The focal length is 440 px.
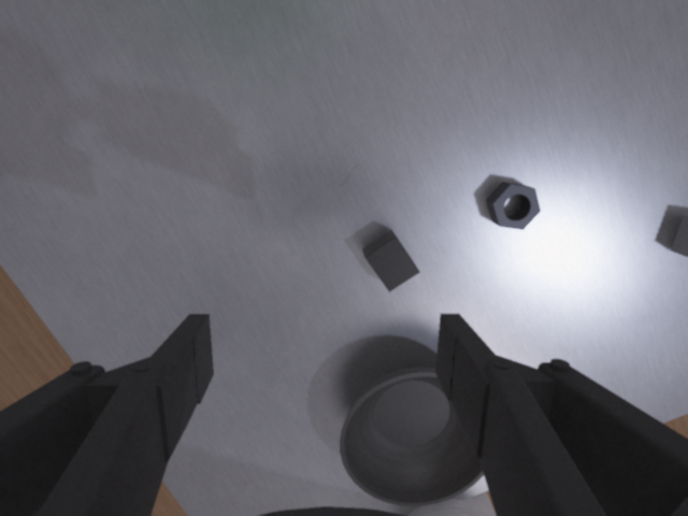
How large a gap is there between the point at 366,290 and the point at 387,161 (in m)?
0.083

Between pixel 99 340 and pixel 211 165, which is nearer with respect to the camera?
pixel 211 165

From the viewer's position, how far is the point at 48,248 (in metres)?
0.268

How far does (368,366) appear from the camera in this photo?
0.301m

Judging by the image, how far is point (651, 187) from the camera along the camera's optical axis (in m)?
0.272

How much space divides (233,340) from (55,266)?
11.9 cm

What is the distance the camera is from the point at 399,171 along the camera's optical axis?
0.263m

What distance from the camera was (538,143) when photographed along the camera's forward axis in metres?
0.261

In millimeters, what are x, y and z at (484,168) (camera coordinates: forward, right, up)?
(264, 85, 54)

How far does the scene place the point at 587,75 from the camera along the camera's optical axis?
0.251 metres

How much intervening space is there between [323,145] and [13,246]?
20.0cm

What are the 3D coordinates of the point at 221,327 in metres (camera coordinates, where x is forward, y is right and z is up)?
(0.288, -0.081, -0.046)

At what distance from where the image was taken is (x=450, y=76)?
9.76 inches

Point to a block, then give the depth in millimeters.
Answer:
(390, 260), 260 millimeters

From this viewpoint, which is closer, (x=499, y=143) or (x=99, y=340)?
(x=499, y=143)

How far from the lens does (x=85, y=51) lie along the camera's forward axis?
237 mm

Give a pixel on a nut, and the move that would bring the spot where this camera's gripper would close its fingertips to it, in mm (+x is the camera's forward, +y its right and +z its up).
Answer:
(525, 208), offset (115, 117, 60)

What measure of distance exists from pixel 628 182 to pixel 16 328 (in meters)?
1.236

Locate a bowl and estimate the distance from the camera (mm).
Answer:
(407, 442), 317 mm
